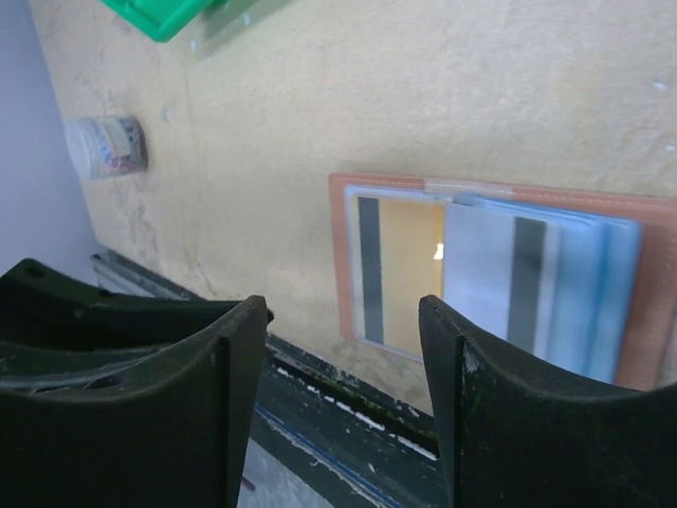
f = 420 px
closer to viewer the point at 196,238 vs the point at 324,162 - The point at 324,162
deeper object, the point at 384,250 vs the point at 319,465 - The point at 319,465
the point at 555,245 camera range - 0.148 m
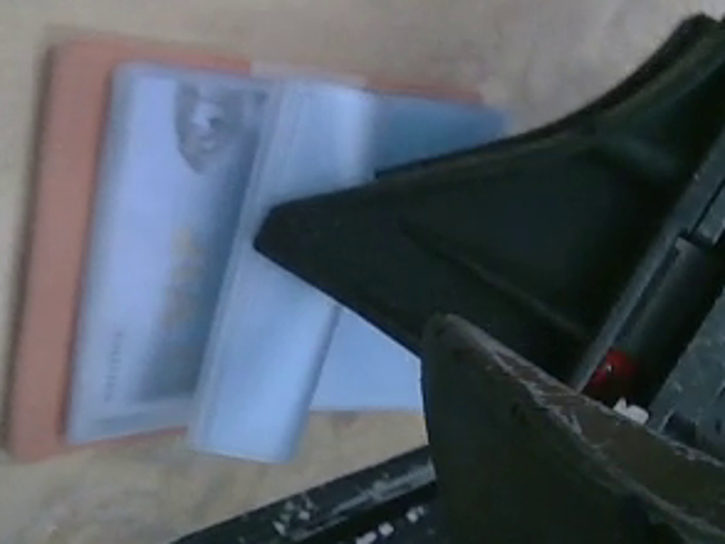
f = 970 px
closer to viewer the point at 535,495 vs the point at 298,161 - The point at 535,495
the point at 63,340 camera range - 0.232 m
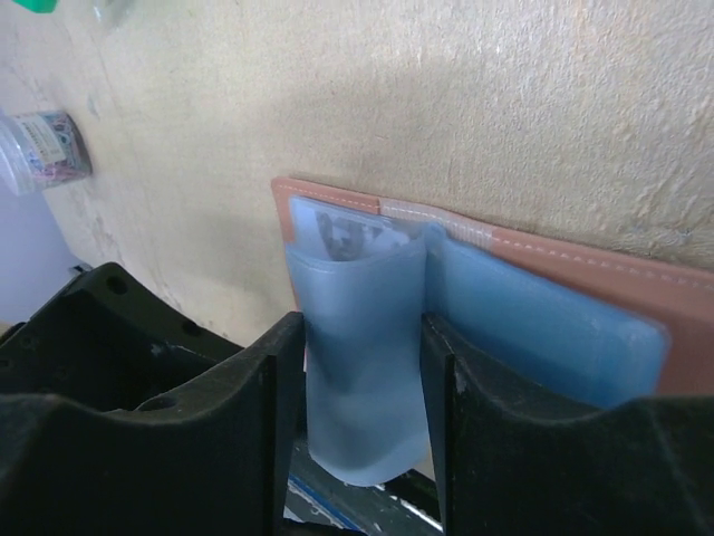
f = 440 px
closer to viewer the point at 231,384 vs the point at 243,57 - The point at 231,384
the point at 241,470 camera range - 0.076 m
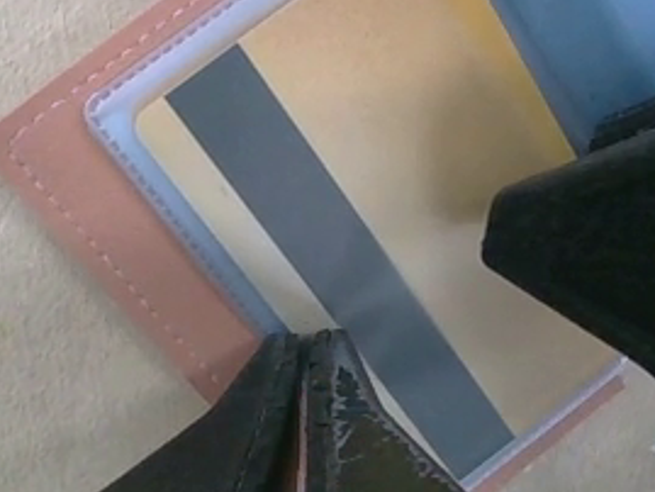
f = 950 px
closer to viewer the point at 147,230 vs the point at 553,208 - The point at 553,208
the point at 120,339 camera range - 0.151 m
